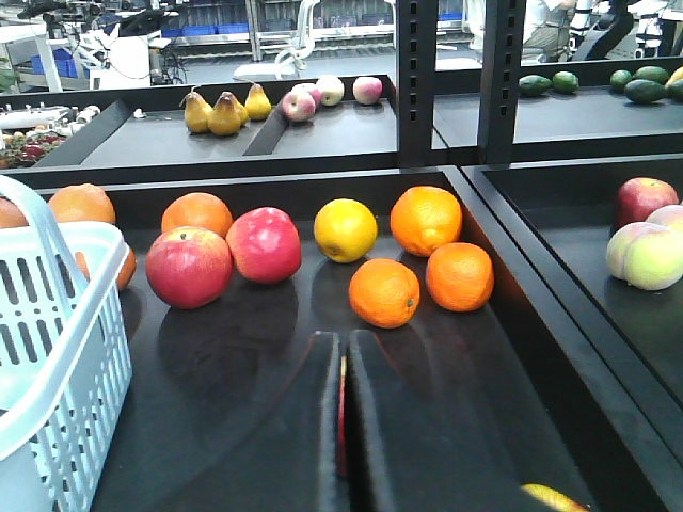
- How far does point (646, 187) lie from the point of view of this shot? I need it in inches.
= 27.9
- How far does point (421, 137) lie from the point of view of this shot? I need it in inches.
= 32.3
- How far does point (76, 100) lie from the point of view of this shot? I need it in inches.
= 58.3
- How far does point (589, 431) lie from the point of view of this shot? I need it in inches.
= 15.1
